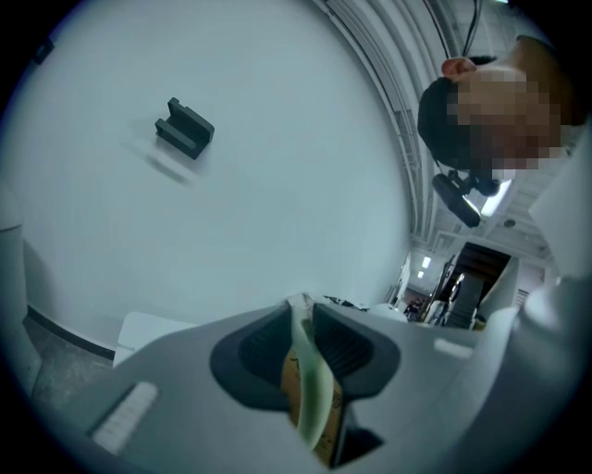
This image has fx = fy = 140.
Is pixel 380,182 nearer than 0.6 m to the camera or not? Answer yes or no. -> No
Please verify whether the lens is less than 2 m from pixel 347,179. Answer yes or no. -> Yes
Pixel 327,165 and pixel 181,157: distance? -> About 0.694 m
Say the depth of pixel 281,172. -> About 0.577 m
